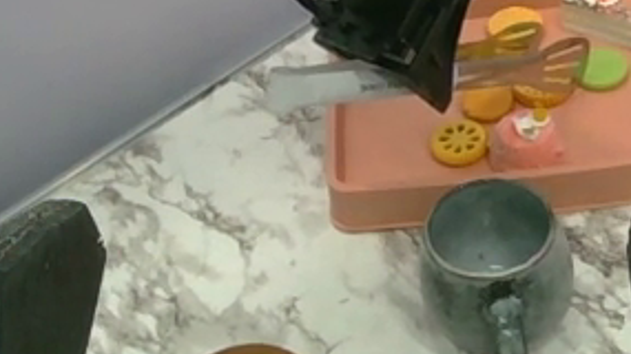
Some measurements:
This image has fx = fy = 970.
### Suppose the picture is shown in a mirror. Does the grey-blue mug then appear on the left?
Yes

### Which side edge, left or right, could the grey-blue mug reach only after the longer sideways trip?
Left

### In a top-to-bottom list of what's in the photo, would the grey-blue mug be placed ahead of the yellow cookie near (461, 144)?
No

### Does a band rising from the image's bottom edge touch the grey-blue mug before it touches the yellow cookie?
Yes

